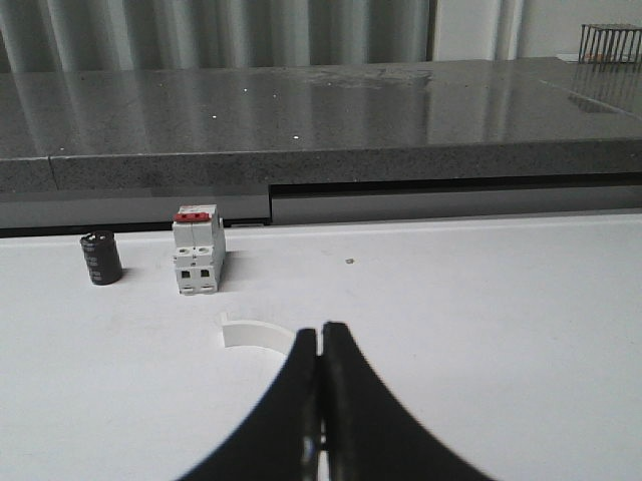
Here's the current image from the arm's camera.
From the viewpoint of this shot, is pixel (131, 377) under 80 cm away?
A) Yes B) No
A)
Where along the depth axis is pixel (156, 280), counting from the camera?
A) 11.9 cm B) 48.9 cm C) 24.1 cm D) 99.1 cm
B)
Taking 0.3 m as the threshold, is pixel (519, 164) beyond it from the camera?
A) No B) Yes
B)
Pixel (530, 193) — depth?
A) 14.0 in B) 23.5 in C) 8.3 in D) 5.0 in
B)
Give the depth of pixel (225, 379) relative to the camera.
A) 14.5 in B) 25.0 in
A)
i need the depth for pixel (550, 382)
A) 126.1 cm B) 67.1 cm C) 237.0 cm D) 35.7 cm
D)
